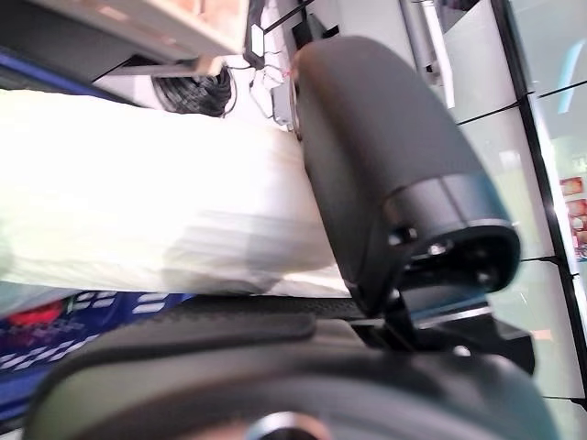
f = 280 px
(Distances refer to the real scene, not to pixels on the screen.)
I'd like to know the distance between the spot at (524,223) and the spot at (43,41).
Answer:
about 212.7 cm
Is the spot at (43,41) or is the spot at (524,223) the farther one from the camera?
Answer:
the spot at (524,223)
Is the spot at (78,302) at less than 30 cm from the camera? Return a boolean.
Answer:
false
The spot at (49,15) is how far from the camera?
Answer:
about 25.2 cm
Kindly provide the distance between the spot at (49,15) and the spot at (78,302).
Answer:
about 39.8 cm
